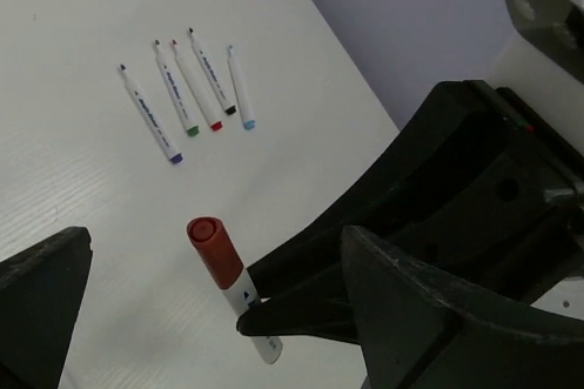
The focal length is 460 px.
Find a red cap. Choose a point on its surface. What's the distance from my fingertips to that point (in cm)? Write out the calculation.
Where the fingertips would meet: pixel (214, 233), depth ≈ 14.9 cm
Red cap: pixel (207, 232), depth ≈ 14.8 cm
Forward = object depth - fingertip depth = 14.8 - 14.9 = -0.1 cm
Right of the fingertips ≈ -0.2 cm
Down from the fingertips ≈ 0.0 cm
Straight-line distance = √(forward² + right² + down²) = √((-0.1)² + (-0.2)² + 0.0²) = 0.2 cm
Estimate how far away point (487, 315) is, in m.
0.075
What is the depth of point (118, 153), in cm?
42.1
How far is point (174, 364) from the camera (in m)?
0.383
